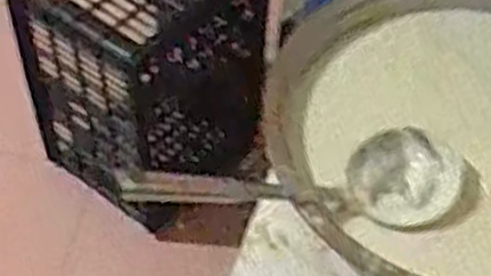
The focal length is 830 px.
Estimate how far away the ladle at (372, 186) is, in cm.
79.0
